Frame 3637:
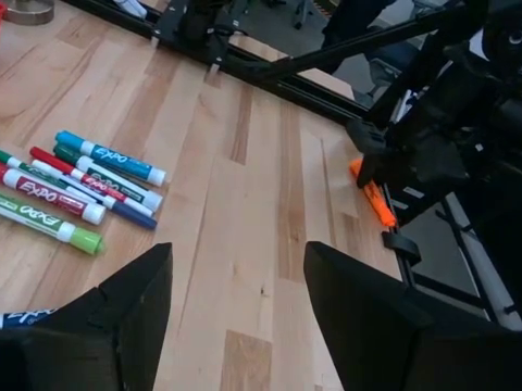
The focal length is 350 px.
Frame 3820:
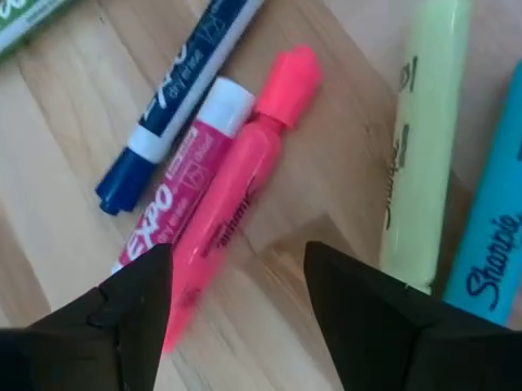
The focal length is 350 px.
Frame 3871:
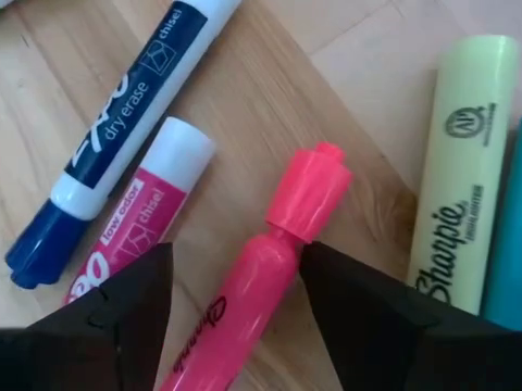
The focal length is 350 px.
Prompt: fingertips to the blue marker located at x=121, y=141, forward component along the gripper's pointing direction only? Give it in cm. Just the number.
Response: 0.9

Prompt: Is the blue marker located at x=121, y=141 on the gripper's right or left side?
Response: left

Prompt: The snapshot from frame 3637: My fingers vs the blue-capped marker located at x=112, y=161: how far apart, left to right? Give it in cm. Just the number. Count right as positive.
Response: -11.4

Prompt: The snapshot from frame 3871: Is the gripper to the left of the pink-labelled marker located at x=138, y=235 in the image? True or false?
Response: false

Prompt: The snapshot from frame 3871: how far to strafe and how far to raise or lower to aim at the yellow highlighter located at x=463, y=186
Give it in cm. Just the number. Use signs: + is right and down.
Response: +5.6, -2.8

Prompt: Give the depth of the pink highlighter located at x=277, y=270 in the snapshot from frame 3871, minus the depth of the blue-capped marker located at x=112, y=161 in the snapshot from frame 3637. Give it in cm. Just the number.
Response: -27.8

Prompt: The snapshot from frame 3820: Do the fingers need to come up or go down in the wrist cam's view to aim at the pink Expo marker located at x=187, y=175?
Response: up

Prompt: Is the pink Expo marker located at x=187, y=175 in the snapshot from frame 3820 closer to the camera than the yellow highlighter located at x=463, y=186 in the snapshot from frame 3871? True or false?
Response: false

